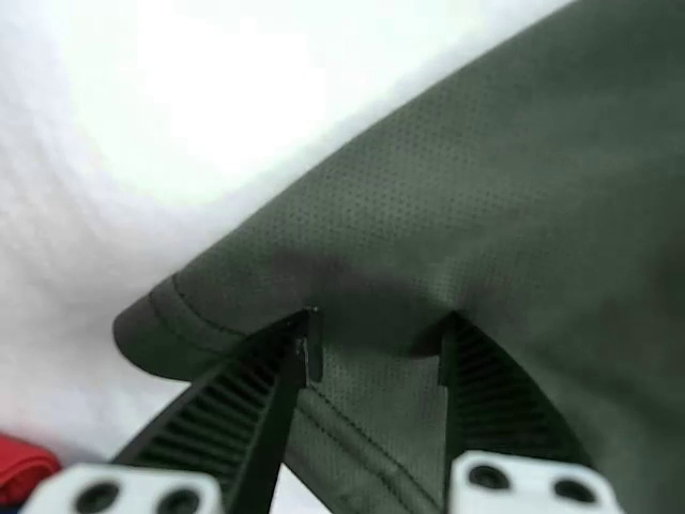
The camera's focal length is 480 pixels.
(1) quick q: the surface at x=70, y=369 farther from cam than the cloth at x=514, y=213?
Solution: Yes
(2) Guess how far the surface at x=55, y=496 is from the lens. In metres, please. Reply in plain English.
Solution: The surface at x=55, y=496 appears at a camera distance of 0.070 m.
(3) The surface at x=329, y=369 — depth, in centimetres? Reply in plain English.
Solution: The range from the camera to the surface at x=329, y=369 is 13.6 cm.
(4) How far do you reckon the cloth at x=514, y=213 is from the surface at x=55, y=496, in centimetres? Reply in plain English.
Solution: A straight line from the cloth at x=514, y=213 to the surface at x=55, y=496 would be 10.8 cm long.
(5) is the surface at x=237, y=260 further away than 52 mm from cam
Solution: Yes
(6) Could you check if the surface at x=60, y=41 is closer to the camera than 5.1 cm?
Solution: No
